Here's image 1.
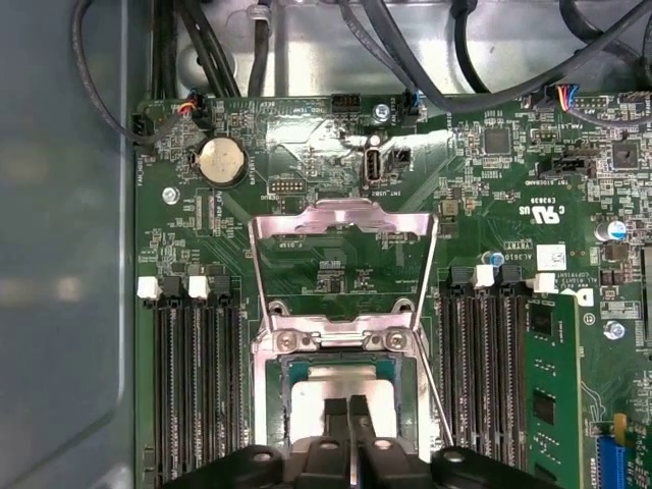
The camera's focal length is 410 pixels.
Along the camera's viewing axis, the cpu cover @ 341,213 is 13cm out.
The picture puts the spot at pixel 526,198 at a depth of 18cm.
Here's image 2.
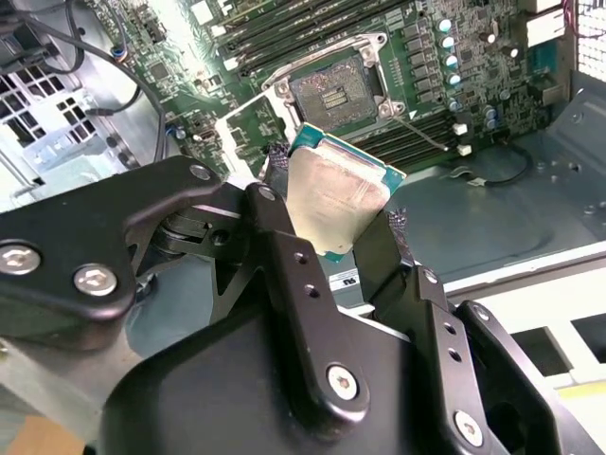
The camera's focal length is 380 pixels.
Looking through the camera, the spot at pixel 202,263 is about 37cm away.
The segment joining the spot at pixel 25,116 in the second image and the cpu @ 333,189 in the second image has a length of 25cm.
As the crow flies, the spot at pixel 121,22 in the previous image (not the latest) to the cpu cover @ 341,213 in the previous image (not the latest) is 13cm.
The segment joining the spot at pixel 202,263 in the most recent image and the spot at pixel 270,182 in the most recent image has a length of 26cm.
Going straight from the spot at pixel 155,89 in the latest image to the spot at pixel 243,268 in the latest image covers 26cm.
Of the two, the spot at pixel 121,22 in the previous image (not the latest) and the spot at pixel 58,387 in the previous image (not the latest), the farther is the spot at pixel 121,22 in the previous image (not the latest).
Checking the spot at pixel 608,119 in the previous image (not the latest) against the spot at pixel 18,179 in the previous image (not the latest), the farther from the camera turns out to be the spot at pixel 608,119 in the previous image (not the latest).
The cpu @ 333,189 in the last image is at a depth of 14cm.
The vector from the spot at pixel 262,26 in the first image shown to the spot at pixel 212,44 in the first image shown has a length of 3cm.
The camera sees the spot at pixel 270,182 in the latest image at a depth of 13cm.
